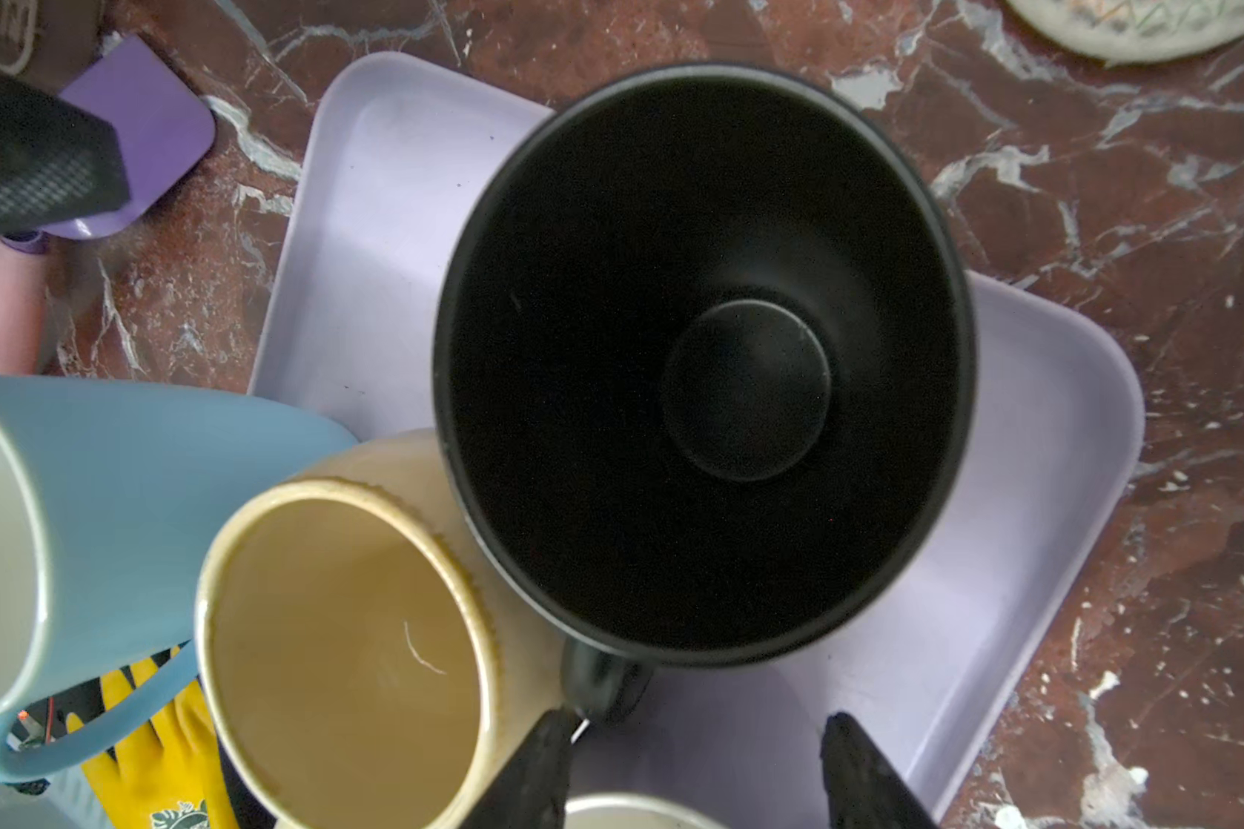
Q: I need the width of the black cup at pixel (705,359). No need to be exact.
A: approx. 9 centimetres
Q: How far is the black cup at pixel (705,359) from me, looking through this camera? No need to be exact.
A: approx. 17 centimetres
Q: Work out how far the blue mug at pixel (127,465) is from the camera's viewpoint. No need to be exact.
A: approx. 13 centimetres
